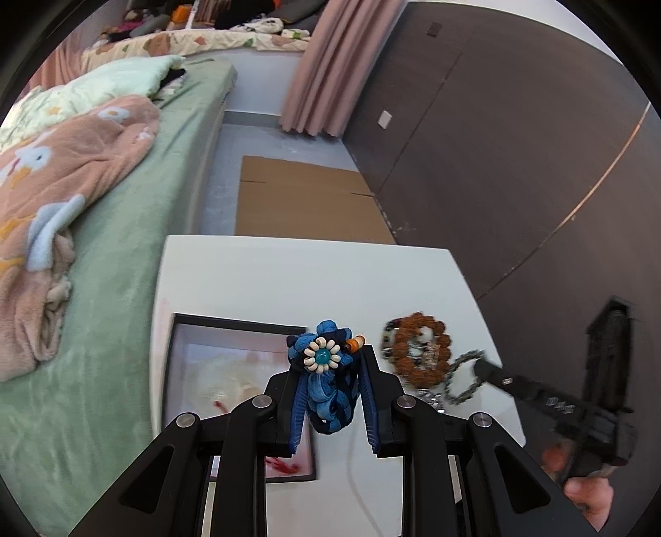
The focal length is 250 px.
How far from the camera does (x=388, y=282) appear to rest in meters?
0.33

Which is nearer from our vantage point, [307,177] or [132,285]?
[132,285]

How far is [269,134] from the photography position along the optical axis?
1347 millimetres

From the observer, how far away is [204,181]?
0.69 metres

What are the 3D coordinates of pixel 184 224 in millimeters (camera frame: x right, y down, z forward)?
(-274, -117, 404)

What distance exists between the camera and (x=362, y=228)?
1093mm

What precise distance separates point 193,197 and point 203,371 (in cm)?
51.1

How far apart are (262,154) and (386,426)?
1409mm

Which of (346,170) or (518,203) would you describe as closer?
(518,203)

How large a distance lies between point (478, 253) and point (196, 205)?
0.83 meters

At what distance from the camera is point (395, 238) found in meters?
1.11

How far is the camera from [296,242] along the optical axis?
31.3 cm

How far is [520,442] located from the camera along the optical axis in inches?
9.58

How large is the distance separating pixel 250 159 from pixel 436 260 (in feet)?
3.68

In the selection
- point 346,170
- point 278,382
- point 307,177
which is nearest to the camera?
point 278,382

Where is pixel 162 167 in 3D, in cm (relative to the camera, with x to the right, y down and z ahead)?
(-28.6, -20.1, 32.3)

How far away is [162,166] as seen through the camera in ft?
1.06

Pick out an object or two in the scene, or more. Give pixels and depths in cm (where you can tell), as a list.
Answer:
- dark panelled wall [517,166]: 53.8 cm
- green cover [124,232]: 23.4 cm
- black jewelry box [231,396]: 18.8 cm
- blue braided bracelet [328,391]
